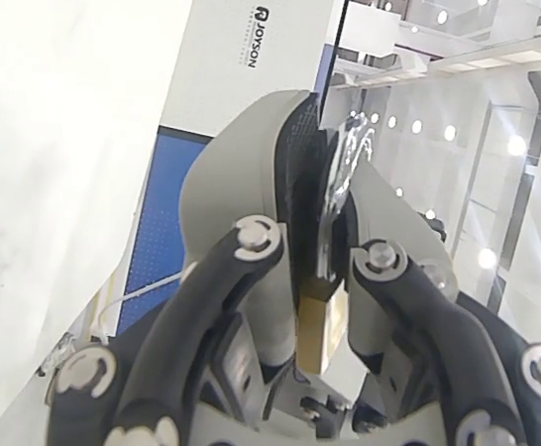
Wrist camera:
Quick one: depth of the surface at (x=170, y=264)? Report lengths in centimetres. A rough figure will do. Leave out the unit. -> 360
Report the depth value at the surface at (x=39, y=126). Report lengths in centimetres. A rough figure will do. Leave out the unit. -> 29
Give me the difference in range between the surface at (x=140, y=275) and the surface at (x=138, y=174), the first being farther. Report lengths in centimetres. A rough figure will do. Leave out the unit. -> 301
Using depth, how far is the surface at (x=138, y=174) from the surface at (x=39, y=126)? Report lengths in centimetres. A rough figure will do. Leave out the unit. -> 34
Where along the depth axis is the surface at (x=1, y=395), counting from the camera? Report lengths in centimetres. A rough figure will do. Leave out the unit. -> 38
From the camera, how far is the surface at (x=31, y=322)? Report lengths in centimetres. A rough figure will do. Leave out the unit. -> 39
